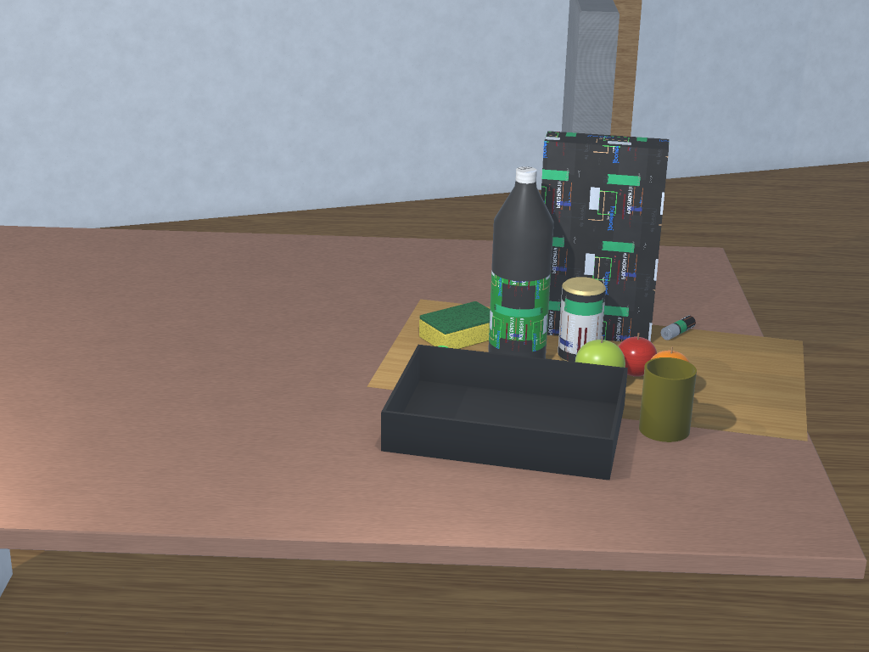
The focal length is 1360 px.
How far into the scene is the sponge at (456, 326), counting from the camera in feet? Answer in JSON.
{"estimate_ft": 6.9}
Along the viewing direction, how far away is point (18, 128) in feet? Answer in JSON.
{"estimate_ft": 15.3}
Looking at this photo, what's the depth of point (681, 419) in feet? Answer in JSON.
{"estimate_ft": 6.1}
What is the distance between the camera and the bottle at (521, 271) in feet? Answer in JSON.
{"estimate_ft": 6.5}
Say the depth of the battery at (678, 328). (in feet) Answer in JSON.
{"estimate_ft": 7.2}
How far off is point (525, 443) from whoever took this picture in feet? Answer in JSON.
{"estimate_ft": 5.8}
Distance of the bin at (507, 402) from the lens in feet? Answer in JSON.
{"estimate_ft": 6.4}
